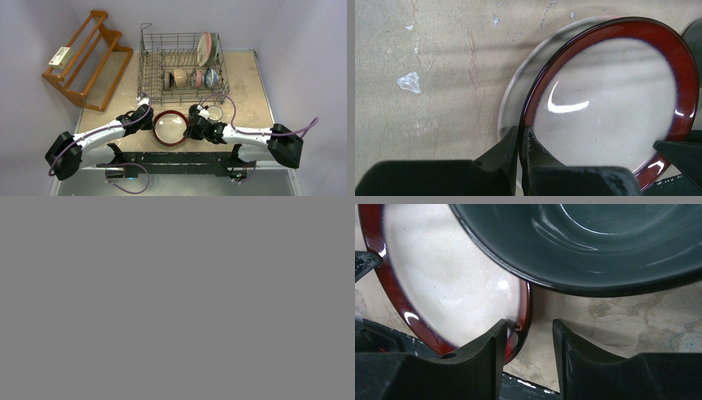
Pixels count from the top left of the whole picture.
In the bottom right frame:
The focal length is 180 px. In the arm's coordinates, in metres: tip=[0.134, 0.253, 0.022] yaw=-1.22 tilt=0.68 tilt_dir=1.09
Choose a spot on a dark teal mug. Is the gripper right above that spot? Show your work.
Dark teal mug: at (600, 241)
Spot straight below the gripper: (529, 323)
Gap right in the image ≈ 0.047 m
Gap up in the image ≈ 0.066 m
Image right, in the arm's axes = (cos(yaw), sin(yaw)) = (cos(-1.22), sin(-1.22)) = (0.344, -0.939)
Image up, in the arm's axes = (-sin(yaw), cos(yaw)) = (0.939, 0.344)
Move = gap right × image right + gap up × image up = 0.047 × (0.344, -0.939) + 0.066 × (0.939, 0.344) = (0.078, -0.021) m
Goal = tip + move = (0.134, 0.253) + (0.078, -0.021) = (0.212, 0.232) m
Length of the move = √(0.078² + (-0.021)²) = 0.081 m
Lined up (within 0.02 m)? 0.081 ≥ 0.02, so no
